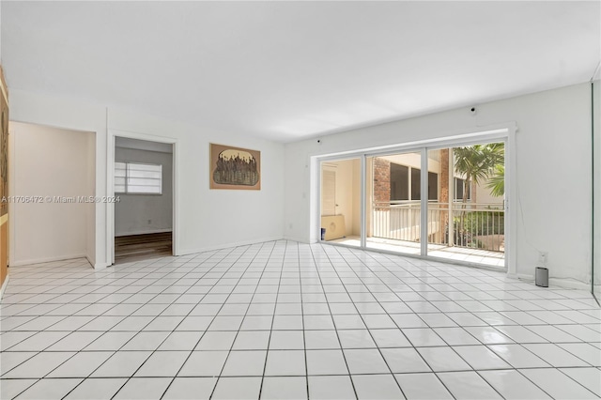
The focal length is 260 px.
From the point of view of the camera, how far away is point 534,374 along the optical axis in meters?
1.70

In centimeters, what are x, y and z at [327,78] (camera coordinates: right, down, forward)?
(32, -147, 320)

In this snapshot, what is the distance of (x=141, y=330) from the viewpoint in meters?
2.22

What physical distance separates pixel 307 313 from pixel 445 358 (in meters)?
1.18

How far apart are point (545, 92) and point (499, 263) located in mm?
2719

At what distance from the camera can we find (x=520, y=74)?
10.1ft

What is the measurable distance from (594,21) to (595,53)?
737 mm

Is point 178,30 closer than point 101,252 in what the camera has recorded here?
Yes

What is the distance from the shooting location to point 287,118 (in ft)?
16.0

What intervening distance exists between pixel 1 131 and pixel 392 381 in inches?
183

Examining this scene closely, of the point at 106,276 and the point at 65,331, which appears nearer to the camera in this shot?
the point at 65,331

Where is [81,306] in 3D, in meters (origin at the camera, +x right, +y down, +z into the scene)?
(-2.25, 1.09, 2.71)

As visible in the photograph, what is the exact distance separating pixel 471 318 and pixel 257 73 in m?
3.37

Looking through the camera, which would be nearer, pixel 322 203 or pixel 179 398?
pixel 179 398

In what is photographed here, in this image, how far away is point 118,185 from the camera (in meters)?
7.75

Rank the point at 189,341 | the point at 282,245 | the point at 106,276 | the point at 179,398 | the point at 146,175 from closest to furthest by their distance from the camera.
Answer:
the point at 179,398 → the point at 189,341 → the point at 106,276 → the point at 282,245 → the point at 146,175

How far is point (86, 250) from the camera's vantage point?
5012mm

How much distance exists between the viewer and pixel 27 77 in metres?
3.21

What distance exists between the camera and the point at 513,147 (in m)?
3.76

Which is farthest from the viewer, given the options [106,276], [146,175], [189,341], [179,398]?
[146,175]

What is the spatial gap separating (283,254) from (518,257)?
3743 millimetres

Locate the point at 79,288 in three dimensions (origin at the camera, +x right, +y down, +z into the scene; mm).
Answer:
(-2712, 1088, 3246)

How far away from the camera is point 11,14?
6.88 feet
